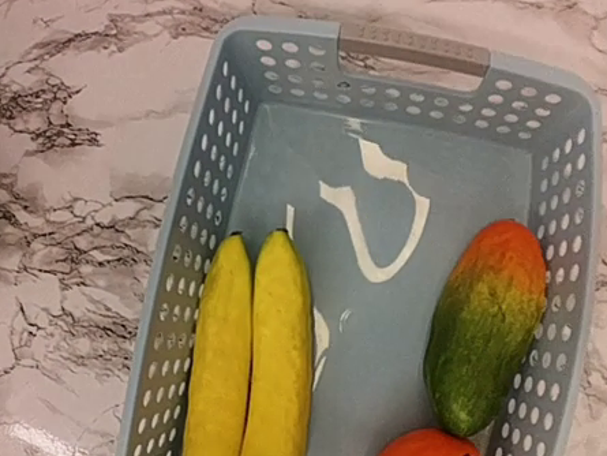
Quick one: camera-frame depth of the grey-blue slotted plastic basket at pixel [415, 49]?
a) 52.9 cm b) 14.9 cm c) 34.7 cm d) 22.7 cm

d

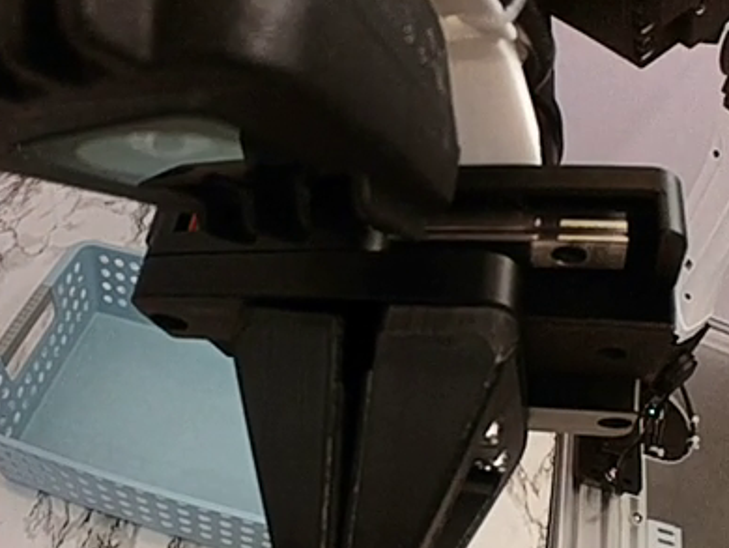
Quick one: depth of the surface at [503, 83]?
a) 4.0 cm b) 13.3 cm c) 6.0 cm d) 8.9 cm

d

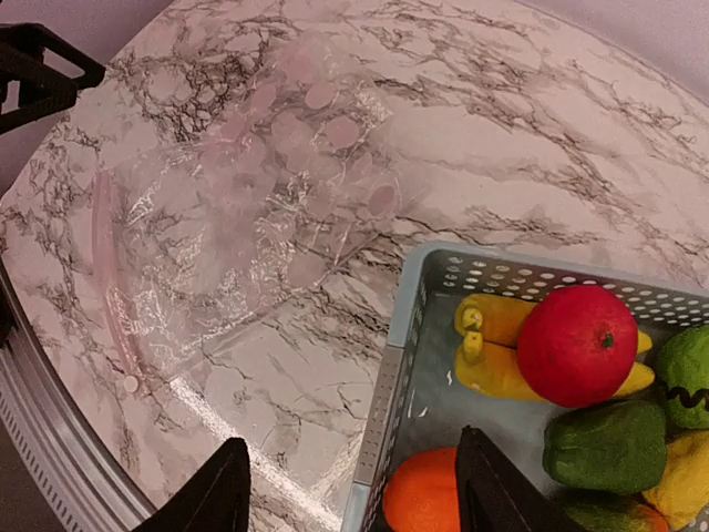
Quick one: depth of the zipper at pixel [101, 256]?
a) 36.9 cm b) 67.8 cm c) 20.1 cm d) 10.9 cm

a

